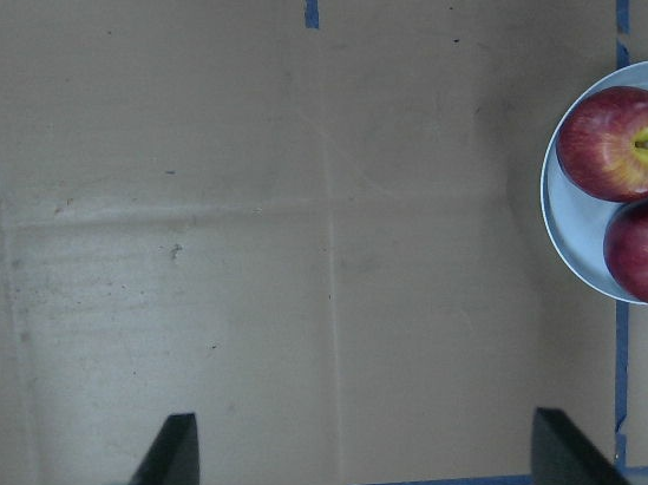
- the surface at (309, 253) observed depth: 42.9 centimetres.
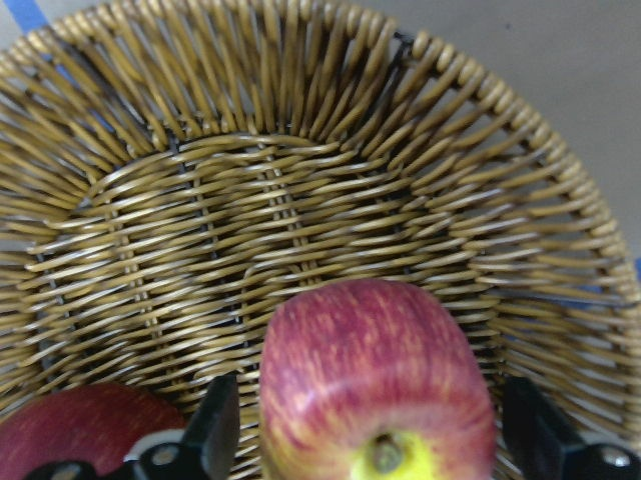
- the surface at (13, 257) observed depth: 17.1 centimetres.
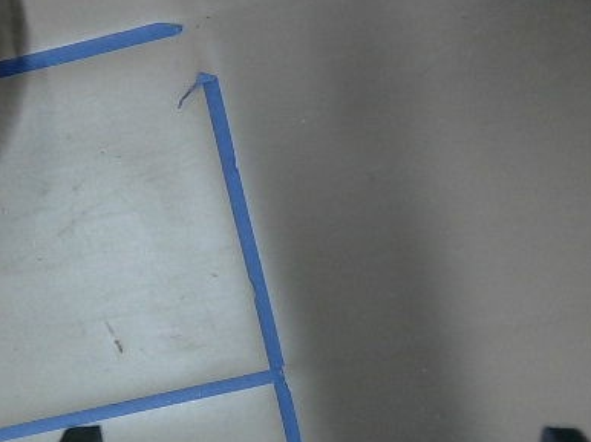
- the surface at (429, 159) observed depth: 45.2 centimetres.
